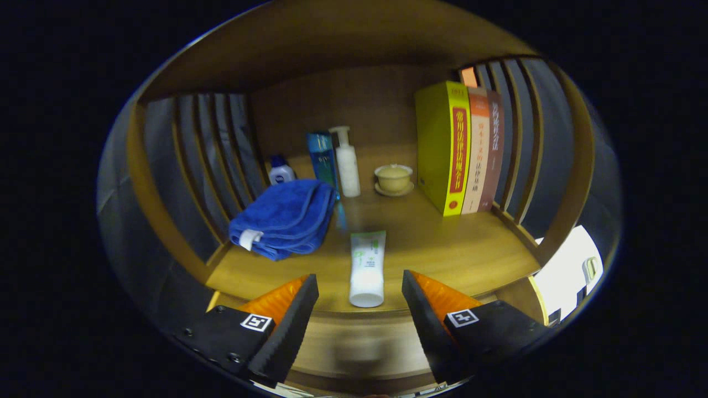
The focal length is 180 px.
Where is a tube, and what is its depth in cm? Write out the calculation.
Position in the image: (367, 268)
Edges: (350, 268), (383, 269)
Size in pixels = √((383 − 350)² + (269 − 268)²) = 33 px
True size ≈ 3.7 cm
Distance = focal length × true size ÷ size in pixels = 180 × 3.7 ÷ 33 = 20.2 cm
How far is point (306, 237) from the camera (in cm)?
25.4
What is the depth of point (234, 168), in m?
0.32
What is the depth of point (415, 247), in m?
0.26
